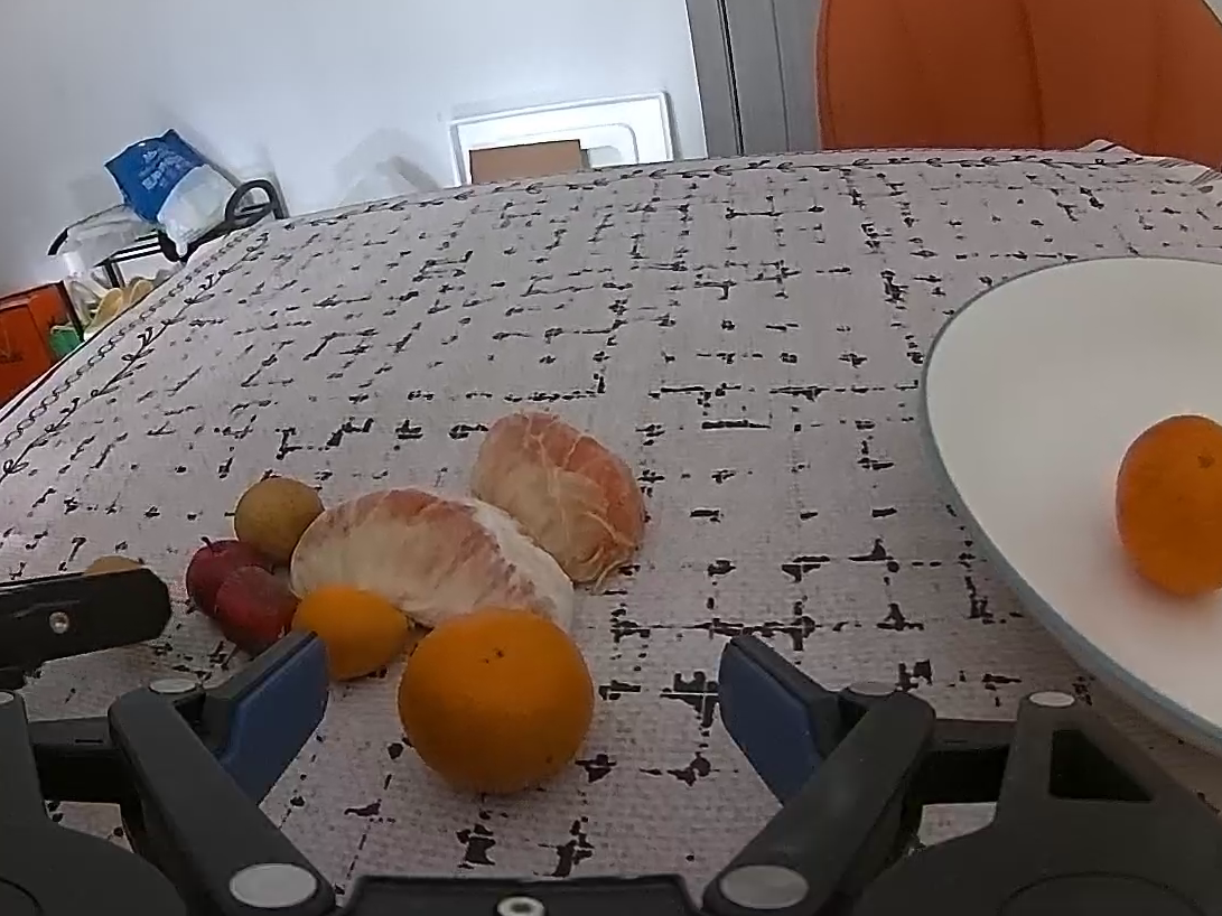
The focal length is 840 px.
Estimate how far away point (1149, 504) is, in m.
0.15
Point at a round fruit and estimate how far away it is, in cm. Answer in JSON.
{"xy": [1191, 502], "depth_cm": 14.2}
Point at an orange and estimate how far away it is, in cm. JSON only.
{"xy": [494, 694], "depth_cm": 15.5}
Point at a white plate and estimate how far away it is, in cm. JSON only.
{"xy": [1047, 376], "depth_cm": 21.1}
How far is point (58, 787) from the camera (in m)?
0.08
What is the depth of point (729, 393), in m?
0.27
